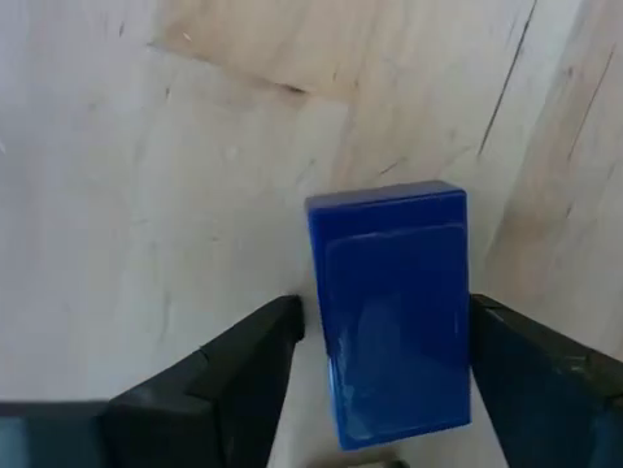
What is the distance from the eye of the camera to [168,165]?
8.7cm

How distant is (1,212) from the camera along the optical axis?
8.9cm

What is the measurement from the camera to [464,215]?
0.080m

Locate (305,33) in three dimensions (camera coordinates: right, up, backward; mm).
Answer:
(-1, 39, -81)

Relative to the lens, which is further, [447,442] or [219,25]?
[447,442]

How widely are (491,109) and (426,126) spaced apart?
14 mm

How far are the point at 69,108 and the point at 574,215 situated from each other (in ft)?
0.359

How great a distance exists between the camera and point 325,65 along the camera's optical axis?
83mm

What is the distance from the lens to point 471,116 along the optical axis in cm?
8.6

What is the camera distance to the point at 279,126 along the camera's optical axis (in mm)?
86

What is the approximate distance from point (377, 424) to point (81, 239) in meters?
0.074

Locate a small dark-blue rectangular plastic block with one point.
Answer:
[392,312]

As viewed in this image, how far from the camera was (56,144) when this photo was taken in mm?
85

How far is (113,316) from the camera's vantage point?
3.77 inches

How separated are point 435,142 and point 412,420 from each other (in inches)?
2.37

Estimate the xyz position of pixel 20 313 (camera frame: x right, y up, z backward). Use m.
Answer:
(-0.063, -0.017, -0.095)
